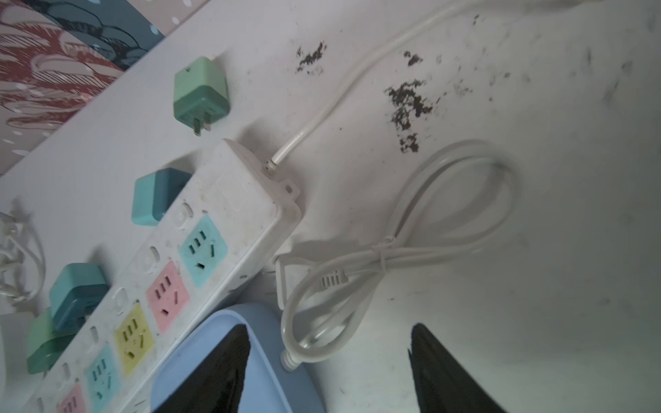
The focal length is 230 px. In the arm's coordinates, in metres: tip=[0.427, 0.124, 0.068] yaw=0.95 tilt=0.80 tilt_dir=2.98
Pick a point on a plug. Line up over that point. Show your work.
Plug: at (331, 281)
Spot straight below the gripper: (360, 312)
Error right in the image ~ -0.016 m
Error up in the image ~ 0.017 m
Image right, in the arm's axes = (cos(yaw), sin(yaw)) = (cos(0.95), sin(0.95)) = (0.582, 0.813)
Image up, in the arm's axes = (-sin(yaw), cos(yaw)) = (-0.813, 0.582)
Move = error right * image right + error up * image up = -0.016 * (0.582, 0.813) + 0.017 * (-0.813, 0.582) = (-0.023, -0.003) m
Goal = tip + move = (0.427, 0.124) + (-0.023, -0.003) = (0.404, 0.121) m
Length of the move = sqrt((-0.023)**2 + (-0.003)**2) = 0.023 m
Lined up before moving (within 0.02 m)? 0.023 >= 0.02, so no
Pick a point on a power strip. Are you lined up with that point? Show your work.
Power strip: at (236, 186)
Spot straight below the gripper: (360, 312)
Error right in the image ~ -0.073 m
Error up in the image ~ 0.073 m
Image right, in the arm's axes = (cos(yaw), sin(yaw)) = (cos(0.95), sin(0.95)) = (0.582, 0.813)
Image up, in the arm's axes = (-sin(yaw), cos(yaw)) = (-0.813, 0.582)
Move = error right * image right + error up * image up = -0.073 * (0.582, 0.813) + 0.073 * (-0.813, 0.582) = (-0.102, -0.017) m
Goal = tip + move = (0.427, 0.124) + (-0.102, -0.017) = (0.325, 0.107) m
Length of the move = sqrt((-0.102)**2 + (-0.017)**2) = 0.103 m
Lined up (within 0.02 m)? 0.103 >= 0.02, so no
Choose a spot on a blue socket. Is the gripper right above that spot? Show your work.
Blue socket: at (204, 249)
Spot straight below the gripper: (360, 312)
Error right in the image ~ -0.097 m
Error up in the image ~ 0.035 m
Image right, in the arm's axes = (cos(yaw), sin(yaw)) = (cos(0.95), sin(0.95)) = (0.582, 0.813)
Image up, in the arm's axes = (-sin(yaw), cos(yaw)) = (-0.813, 0.582)
Move = error right * image right + error up * image up = -0.097 * (0.582, 0.813) + 0.035 * (-0.813, 0.582) = (-0.085, -0.058) m
Goal = tip + move = (0.427, 0.124) + (-0.085, -0.058) = (0.342, 0.066) m
Length of the move = sqrt((-0.085)**2 + (-0.058)**2) = 0.103 m
Lined up (within 0.02 m)? 0.103 >= 0.02, so no
